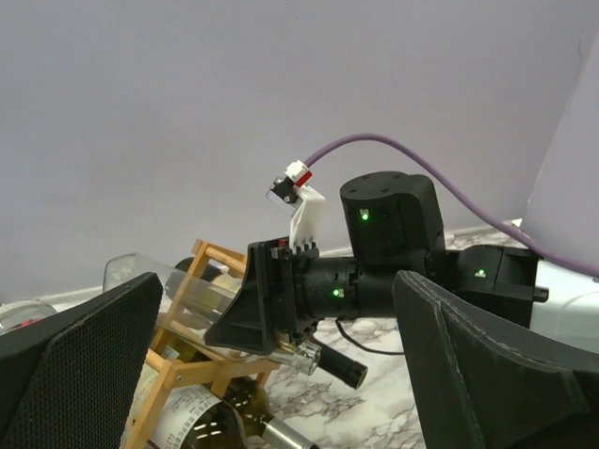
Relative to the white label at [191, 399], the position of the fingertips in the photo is higher.
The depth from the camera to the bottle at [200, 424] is 0.39 m.
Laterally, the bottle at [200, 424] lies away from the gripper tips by 0.09 m to the left.
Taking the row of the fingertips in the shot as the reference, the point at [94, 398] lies below it.
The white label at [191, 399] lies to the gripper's left.
